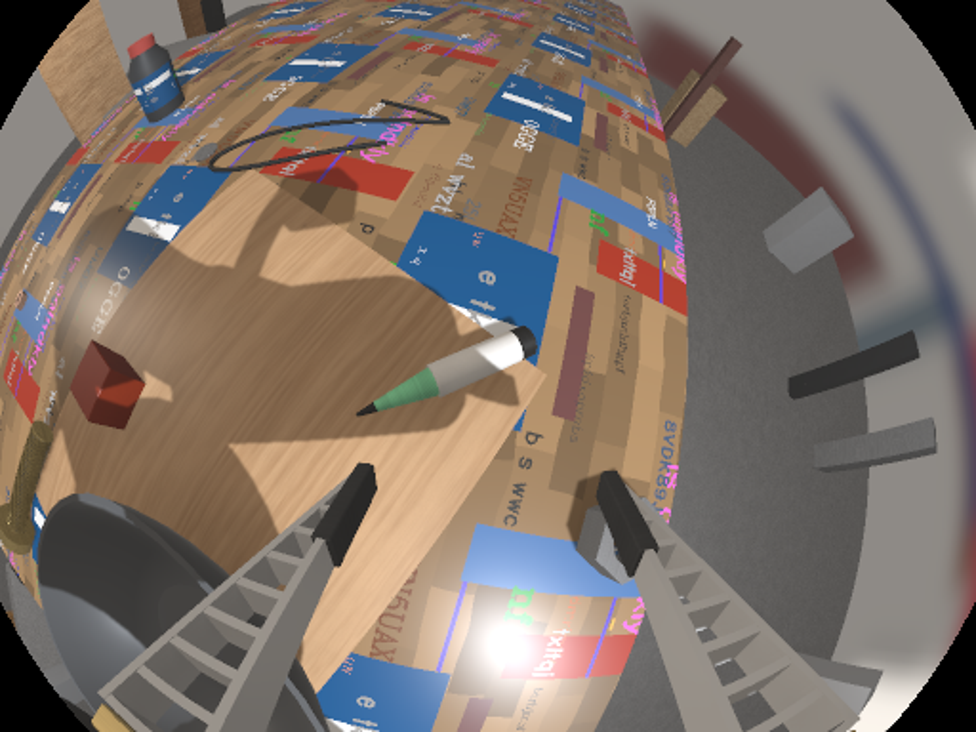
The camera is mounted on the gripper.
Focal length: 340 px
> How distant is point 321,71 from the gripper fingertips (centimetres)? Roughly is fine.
Close to 38 cm.
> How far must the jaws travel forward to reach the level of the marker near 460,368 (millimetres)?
49 mm along the approach axis.
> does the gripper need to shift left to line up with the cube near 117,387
yes
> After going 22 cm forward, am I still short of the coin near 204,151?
no
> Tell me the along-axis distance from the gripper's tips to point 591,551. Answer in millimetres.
About 18 mm.
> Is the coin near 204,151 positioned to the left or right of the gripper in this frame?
The answer is left.
